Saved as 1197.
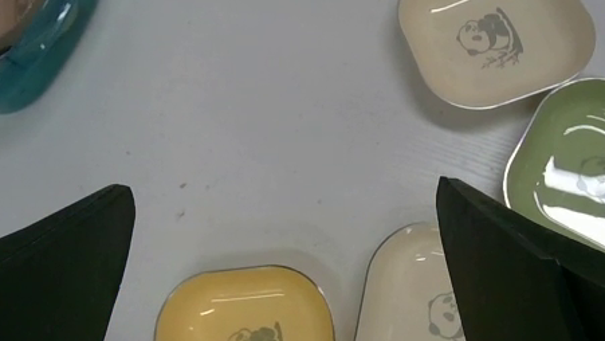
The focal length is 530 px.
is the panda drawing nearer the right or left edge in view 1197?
right
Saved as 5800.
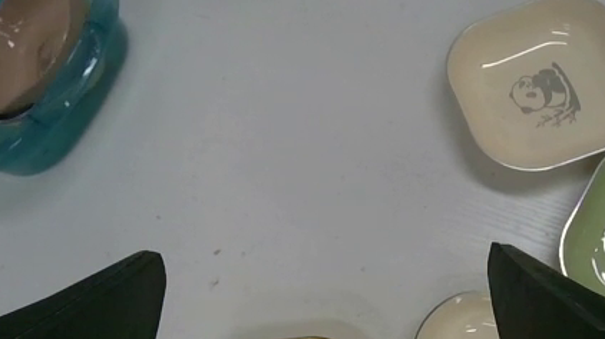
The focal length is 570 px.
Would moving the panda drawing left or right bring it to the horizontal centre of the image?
left
